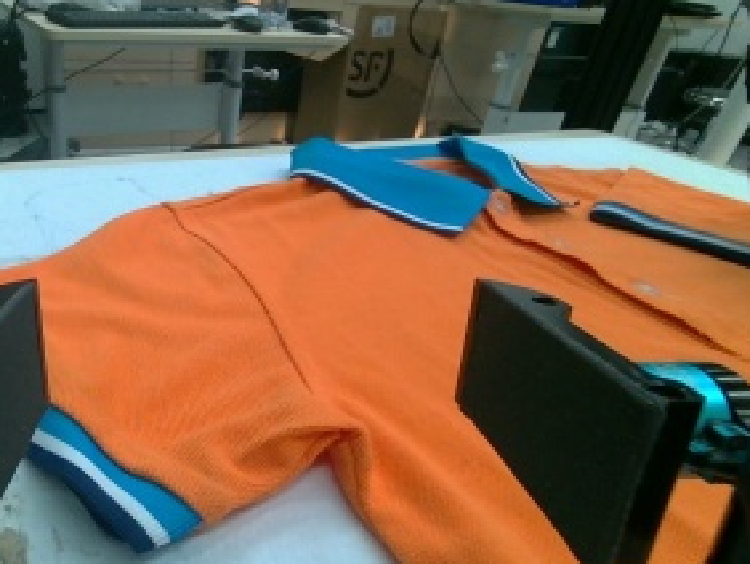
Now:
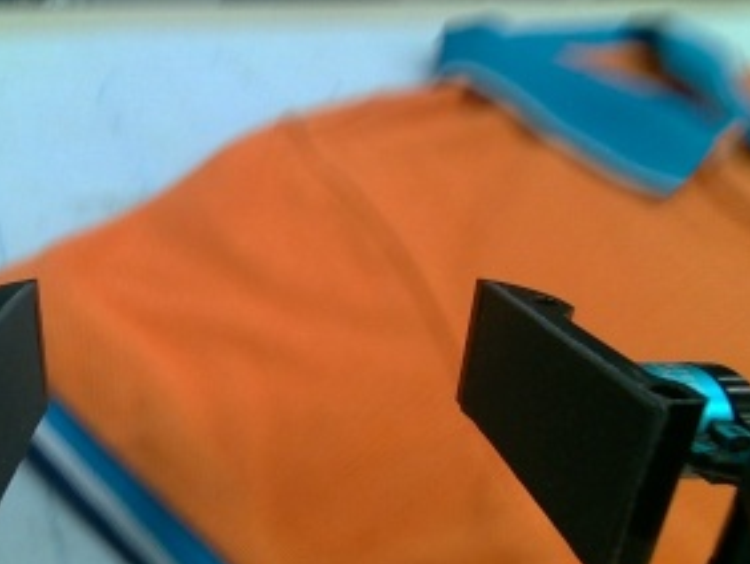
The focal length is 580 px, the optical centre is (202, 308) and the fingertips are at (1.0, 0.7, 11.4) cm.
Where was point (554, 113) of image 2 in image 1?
[368, 192]
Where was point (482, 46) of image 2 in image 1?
[311, 158]
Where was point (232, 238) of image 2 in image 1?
[113, 270]
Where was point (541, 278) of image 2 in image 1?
[357, 286]
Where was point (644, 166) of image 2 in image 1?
[441, 216]
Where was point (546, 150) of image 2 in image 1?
[363, 214]
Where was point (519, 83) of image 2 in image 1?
[341, 178]
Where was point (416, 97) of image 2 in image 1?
[262, 188]
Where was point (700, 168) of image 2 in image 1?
[487, 214]
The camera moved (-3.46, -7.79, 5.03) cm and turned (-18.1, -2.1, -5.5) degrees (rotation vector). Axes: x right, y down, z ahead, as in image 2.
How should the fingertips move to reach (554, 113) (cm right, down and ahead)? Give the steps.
In image 1: (368, 192)
Lens distortion: small
With the camera's turn undone = (368, 192) rotated by (18.1, 2.1, 5.5) degrees = (435, -1)
Disparity in x = 435 - 554 = -119 px
Pixels from centre = 435 - 202 = 233 px
Depth = (focal length · move right - pixels from centre · move ahead) / disparity = (580 · (-3.46) - 233 · 5.03) / (-119) = (-2006.8 - 1171.99) / (-119) = -3178.79 / (-119) = 26.7 cm
Right of the camera ≈ 16.4 cm
Down from the camera ≈ -9.1 cm
Offset = (right, down, depth) - fingertips = (16.4, -9.1, 26.7) - (1.0, 0.7, 11.4) = (15.4, -9.8, 15.3) cm
Would the fingertips close on that exact spot? no
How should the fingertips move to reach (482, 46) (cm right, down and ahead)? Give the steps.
In image 1: (311, 158)
Lens distortion: small
With the camera's turn undone = (311, 158) rotated by (18.1, 2.1, 5.5) degrees = (377, -50)
Disparity in x = 377 - 482 = -105 px
Pixels from centre = 377 - 202 = 175 px
Depth = (focal length · move right - pixels from centre · move ahead) / disparity = (580 · (-3.46) - 175 · 5.03) / (-105) = (-2006.8 - 880.25) / (-105) = -2887.05 / (-105) = 27.5 cm
Right of the camera ≈ 13.4 cm
Down from the camera ≈ -12.6 cm
Offset = (right, down, depth) - fingertips = (13.4, -12.6, 27.5) - (1.0, 0.7, 11.4) = (12.4, -13.3, 16.1) cm
Would the fingertips close on that exact spot? no
